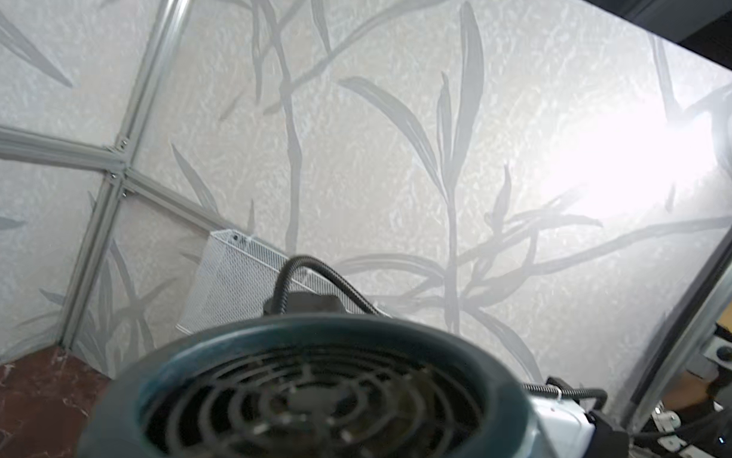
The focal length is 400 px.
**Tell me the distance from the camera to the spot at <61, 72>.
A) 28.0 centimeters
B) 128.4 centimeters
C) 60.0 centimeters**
C

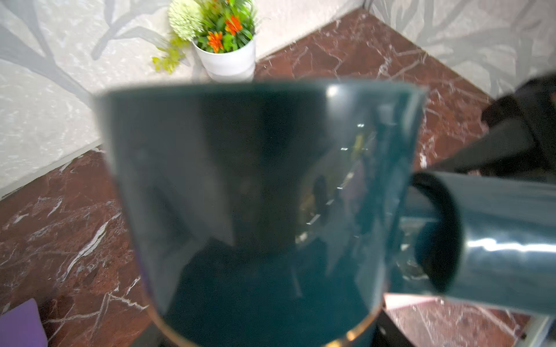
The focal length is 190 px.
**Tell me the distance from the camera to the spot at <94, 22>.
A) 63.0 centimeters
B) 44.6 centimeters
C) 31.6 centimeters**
C

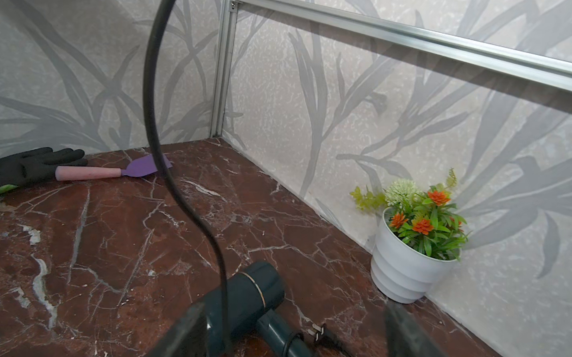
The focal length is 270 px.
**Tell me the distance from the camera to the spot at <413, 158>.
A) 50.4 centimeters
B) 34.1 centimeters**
A

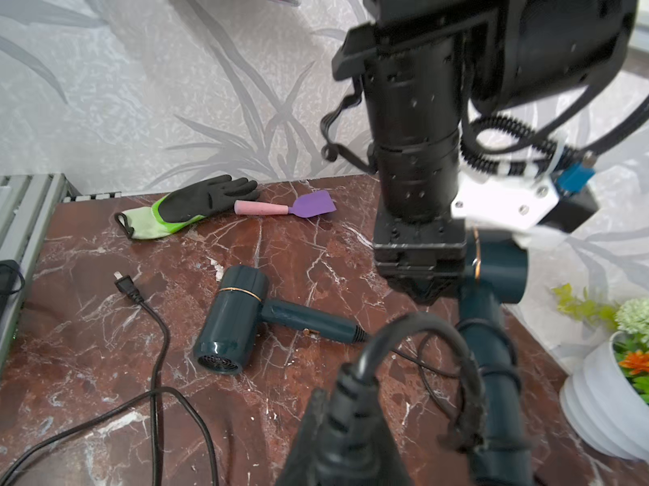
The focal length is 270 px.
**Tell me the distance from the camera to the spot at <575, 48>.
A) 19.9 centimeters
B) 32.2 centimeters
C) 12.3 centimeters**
C

